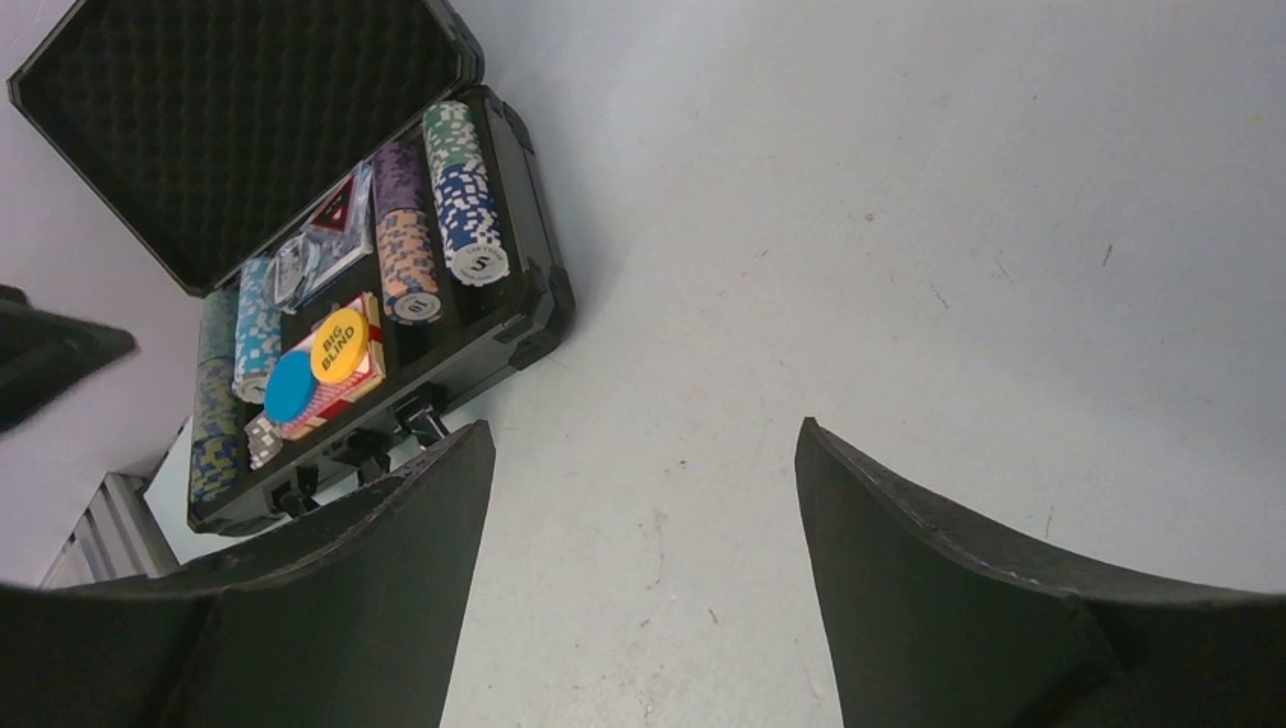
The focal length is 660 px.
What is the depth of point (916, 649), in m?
0.085
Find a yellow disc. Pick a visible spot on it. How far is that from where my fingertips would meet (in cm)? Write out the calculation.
Where the fingertips would meet: pixel (641, 438), depth ≈ 14.9 cm
Yellow disc: pixel (341, 340), depth ≈ 41.7 cm
Ahead = object depth − fingertip depth = 41.7 − 14.9 = 26.8 cm
Right of the fingertips ≈ -19.5 cm
Down from the fingertips ≈ -3.2 cm
Distance = √(ahead² + right² + down²) = √(26.8² + (-19.5)² + (-3.2)²) = 33.3 cm
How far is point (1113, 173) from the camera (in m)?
0.283
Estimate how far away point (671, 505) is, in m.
0.339
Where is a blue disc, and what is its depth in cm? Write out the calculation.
Location: (291, 385)
Edge pixels: (278, 421), (304, 352)
Size in the image = √((304 − 278)² + (421 − 352)²) = 74 px
Real size ≈ 4.9 cm
Depth = focal length × real size ÷ size in the image = 660 × 4.9 ÷ 74 = 43.7 cm
